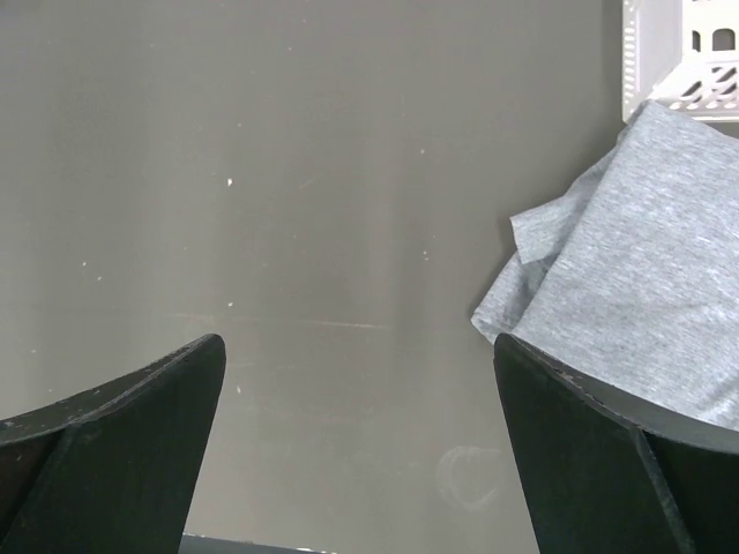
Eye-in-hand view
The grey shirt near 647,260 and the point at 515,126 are 147 mm apart.
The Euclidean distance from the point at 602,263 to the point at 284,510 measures 304 mm.
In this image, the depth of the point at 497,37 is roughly 370 mm.
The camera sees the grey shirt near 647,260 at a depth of 283 mm.
